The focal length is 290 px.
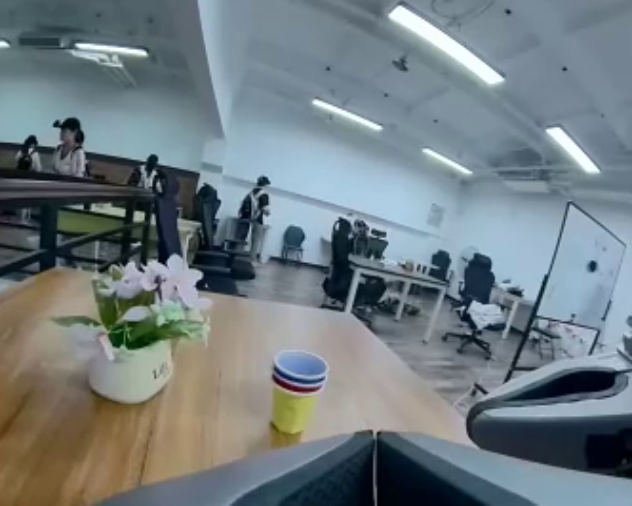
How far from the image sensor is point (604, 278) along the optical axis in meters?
1.858

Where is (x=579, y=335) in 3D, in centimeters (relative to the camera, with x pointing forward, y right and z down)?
(296.3, 377.1, 109.6)

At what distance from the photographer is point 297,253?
5.888 metres

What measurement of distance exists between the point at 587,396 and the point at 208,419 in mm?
418

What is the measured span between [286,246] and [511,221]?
15.117 feet

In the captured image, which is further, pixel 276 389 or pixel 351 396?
pixel 351 396

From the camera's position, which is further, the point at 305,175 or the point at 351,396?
the point at 305,175

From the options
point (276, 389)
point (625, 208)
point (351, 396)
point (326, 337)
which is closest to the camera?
point (276, 389)

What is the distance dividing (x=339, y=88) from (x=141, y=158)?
12.230 feet

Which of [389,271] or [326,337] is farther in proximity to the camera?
[389,271]

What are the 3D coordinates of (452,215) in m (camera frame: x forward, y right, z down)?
(6.153, 3.084, -0.927)

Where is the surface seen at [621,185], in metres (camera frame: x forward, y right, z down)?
(3.287, 5.104, -1.418)

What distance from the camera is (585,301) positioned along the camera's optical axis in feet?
6.012

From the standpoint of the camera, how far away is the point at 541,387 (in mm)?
121

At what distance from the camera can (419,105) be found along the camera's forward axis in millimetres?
4544

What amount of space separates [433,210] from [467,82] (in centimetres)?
320.1

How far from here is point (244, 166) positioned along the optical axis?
5.583 metres

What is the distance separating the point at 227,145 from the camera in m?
5.469

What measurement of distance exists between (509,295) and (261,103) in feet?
18.546

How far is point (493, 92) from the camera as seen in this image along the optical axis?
3.340m

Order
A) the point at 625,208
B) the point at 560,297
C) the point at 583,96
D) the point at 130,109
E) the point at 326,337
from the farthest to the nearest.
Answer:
the point at 130,109 > the point at 625,208 > the point at 583,96 > the point at 560,297 > the point at 326,337

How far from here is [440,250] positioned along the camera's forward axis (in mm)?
6112

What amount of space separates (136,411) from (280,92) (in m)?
6.062
